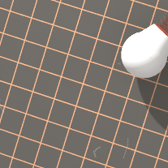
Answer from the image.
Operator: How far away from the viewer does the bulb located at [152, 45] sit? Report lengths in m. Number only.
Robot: 0.308
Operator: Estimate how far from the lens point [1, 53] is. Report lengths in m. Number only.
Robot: 0.360
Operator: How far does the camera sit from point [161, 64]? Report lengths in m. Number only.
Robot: 0.312
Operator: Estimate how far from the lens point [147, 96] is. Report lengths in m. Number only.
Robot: 0.335
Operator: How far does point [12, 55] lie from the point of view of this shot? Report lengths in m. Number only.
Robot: 0.358
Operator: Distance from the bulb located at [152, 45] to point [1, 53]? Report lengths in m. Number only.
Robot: 0.109
